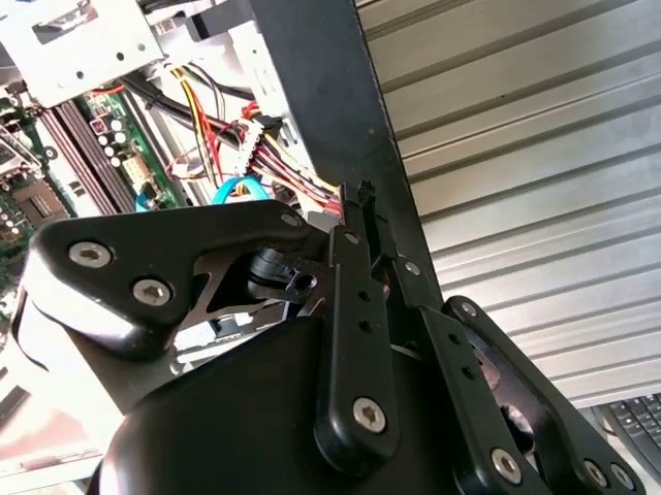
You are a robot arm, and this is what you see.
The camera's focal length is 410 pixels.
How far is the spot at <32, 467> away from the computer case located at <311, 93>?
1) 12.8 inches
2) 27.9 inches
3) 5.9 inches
1)
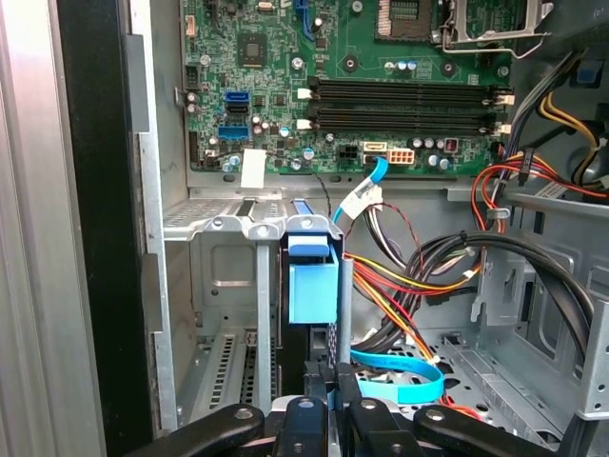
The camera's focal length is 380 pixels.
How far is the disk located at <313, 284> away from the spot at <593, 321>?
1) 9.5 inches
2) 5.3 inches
2)
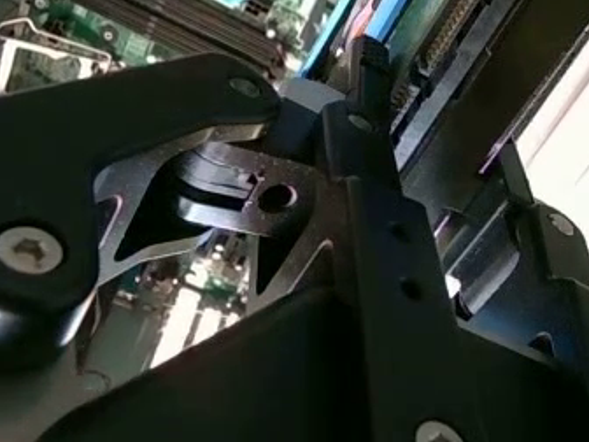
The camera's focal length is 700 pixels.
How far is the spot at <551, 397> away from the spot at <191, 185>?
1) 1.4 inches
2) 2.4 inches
2)
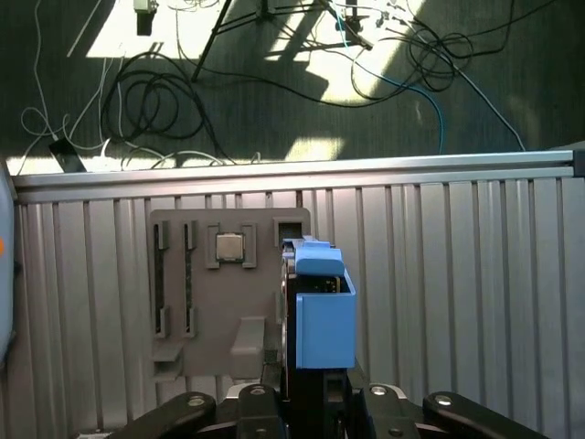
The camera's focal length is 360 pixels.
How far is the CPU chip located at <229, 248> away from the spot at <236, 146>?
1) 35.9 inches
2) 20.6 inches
1)
